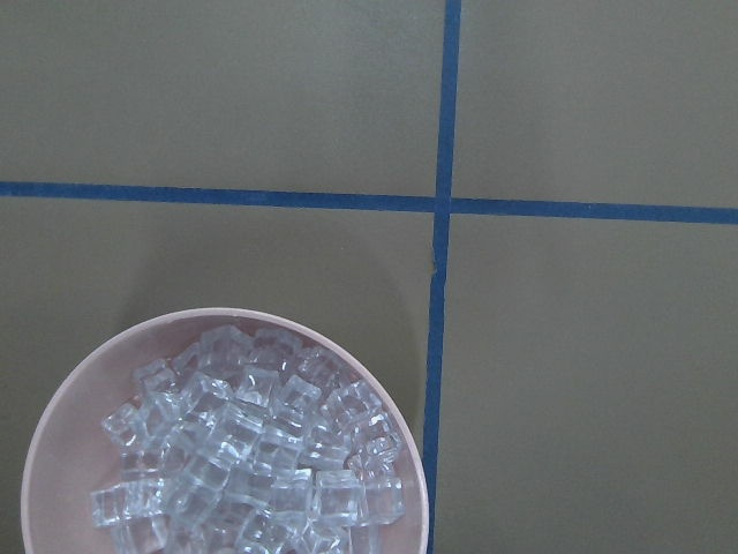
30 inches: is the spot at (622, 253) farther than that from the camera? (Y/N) N.
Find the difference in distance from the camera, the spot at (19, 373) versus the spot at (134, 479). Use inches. 2.1 inches.
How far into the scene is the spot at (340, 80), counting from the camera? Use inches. 13.7 inches.
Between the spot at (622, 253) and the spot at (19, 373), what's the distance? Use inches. 16.1 inches.
